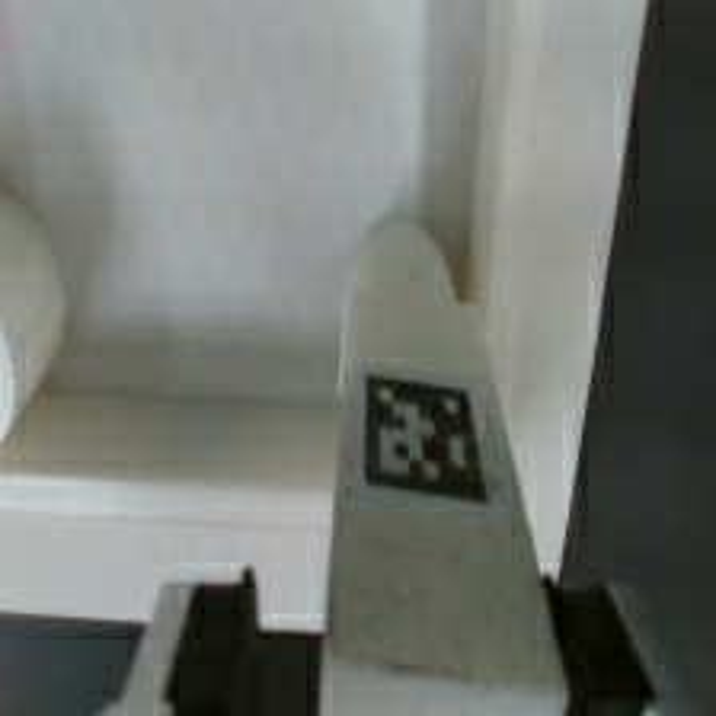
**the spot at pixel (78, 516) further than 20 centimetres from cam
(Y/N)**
N.

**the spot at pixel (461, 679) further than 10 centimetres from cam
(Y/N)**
N.

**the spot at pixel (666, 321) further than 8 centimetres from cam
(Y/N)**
Y.

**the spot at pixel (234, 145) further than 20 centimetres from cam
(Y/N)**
N.

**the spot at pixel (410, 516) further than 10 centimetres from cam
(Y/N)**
N.

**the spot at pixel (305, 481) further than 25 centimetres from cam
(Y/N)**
N.

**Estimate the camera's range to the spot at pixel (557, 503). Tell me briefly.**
The depth at the spot at pixel (557, 503) is 13.6 centimetres.

